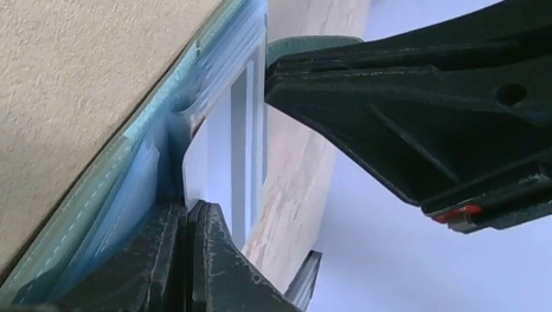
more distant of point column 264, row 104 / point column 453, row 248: Point column 453, row 248.
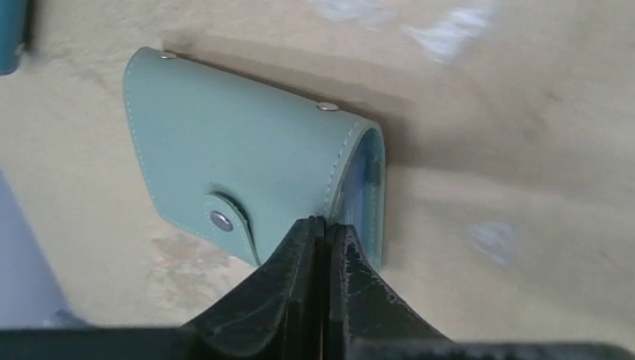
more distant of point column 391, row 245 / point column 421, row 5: Point column 391, row 245.
